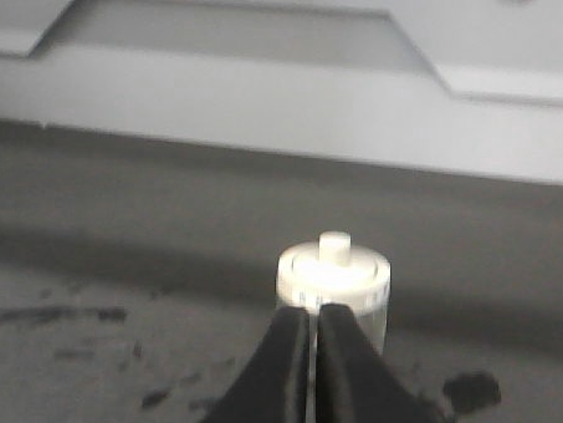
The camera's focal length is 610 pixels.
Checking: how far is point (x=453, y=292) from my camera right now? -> The camera is 57.9 cm from point (x=453, y=292).
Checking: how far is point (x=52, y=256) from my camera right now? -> The camera is 62.8 cm from point (x=52, y=256).
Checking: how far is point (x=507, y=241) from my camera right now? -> The camera is 70.0 cm from point (x=507, y=241).
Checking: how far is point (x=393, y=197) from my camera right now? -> The camera is 83.0 cm from point (x=393, y=197).
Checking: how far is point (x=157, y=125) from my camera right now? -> The camera is 109.2 cm from point (x=157, y=125).
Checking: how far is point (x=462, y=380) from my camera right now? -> The camera is 45.2 cm from point (x=462, y=380).
